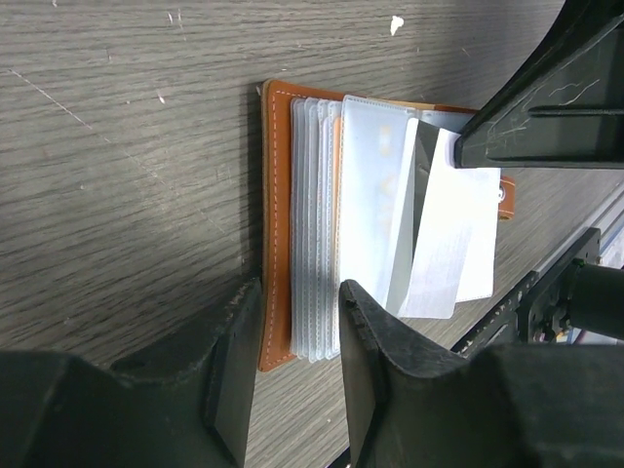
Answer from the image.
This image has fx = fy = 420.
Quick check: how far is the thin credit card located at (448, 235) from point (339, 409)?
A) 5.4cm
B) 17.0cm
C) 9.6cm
C) 9.6cm
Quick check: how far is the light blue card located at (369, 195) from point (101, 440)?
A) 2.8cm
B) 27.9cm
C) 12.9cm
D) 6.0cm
C) 12.9cm
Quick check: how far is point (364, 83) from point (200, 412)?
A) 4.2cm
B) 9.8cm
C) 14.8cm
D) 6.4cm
C) 14.8cm
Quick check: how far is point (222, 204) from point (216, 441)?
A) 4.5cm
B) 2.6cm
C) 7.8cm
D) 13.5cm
C) 7.8cm
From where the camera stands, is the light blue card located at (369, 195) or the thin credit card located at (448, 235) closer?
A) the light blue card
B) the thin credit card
A) the light blue card
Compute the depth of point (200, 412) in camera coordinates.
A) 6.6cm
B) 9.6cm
A) 6.6cm
